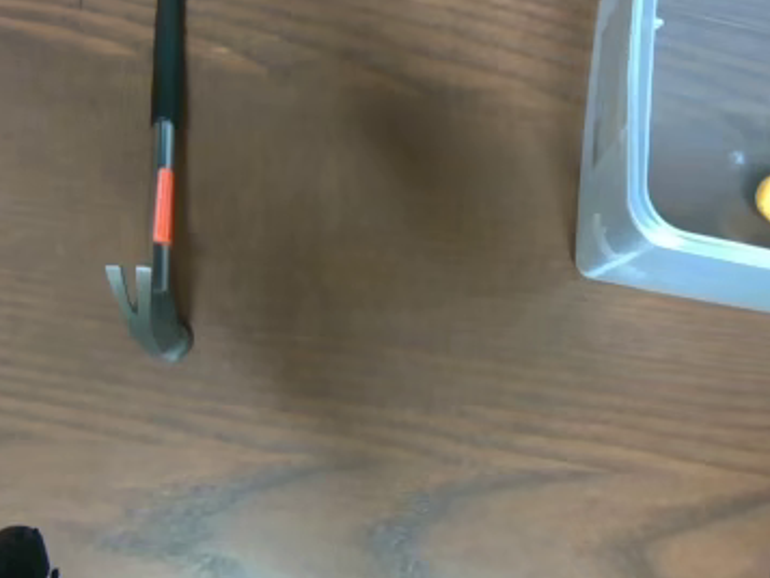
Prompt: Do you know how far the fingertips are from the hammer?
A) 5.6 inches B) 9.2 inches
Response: B) 9.2 inches

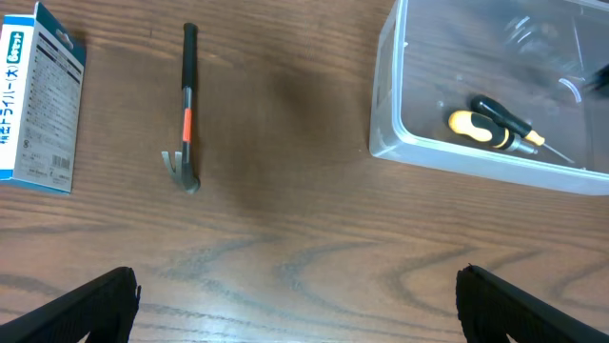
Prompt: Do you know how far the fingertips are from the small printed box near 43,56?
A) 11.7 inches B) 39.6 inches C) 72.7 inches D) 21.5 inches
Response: A) 11.7 inches

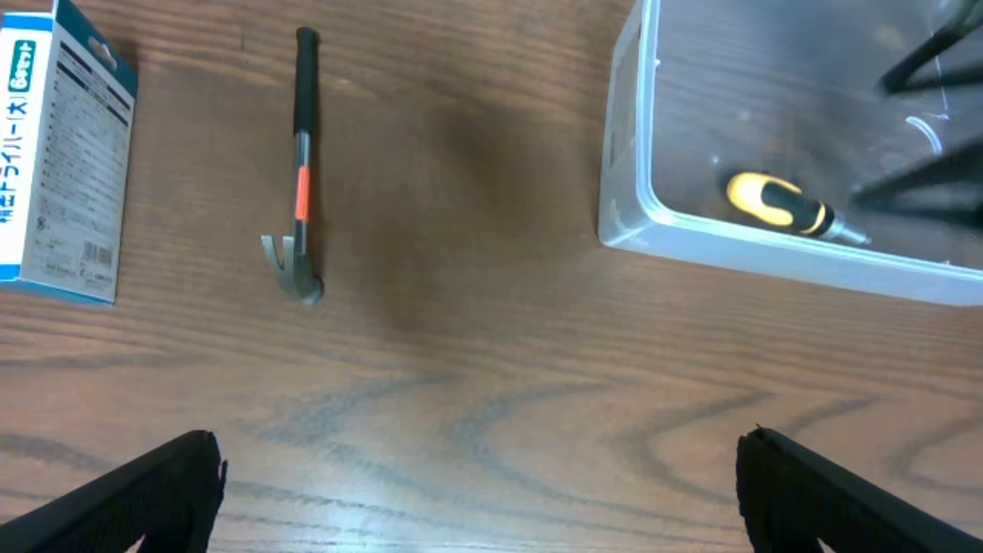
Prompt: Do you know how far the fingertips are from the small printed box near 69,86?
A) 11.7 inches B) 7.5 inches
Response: A) 11.7 inches

